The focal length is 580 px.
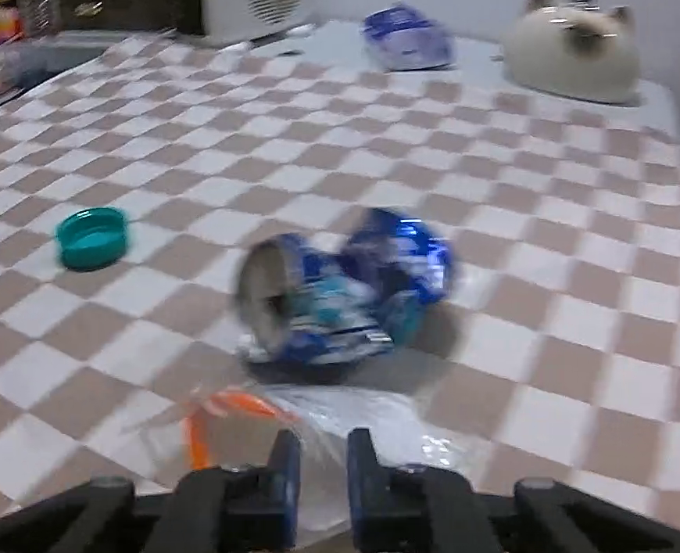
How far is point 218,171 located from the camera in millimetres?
447

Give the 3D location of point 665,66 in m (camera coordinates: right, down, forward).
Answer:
(0.488, -0.318, 0.735)

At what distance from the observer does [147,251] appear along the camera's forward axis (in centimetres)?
35.7

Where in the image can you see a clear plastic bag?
(355, 414)

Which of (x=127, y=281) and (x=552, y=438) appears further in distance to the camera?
(x=127, y=281)

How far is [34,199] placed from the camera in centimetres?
41.4

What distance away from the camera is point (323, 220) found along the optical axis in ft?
1.28

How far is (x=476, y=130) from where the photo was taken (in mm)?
522

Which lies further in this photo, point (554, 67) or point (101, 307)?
point (554, 67)

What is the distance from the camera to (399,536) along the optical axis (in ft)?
0.28

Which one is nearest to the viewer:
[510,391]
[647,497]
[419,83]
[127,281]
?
[647,497]

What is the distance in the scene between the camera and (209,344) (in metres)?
0.29

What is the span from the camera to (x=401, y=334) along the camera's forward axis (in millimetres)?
261

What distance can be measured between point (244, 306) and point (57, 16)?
0.91 meters

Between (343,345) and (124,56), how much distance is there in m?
0.62

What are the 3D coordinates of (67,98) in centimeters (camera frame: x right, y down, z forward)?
(-31.1, -20.7, 59.6)

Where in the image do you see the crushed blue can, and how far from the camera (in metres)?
(347,289), 0.255 metres

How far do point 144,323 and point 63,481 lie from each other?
105 millimetres

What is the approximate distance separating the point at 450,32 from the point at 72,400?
821mm
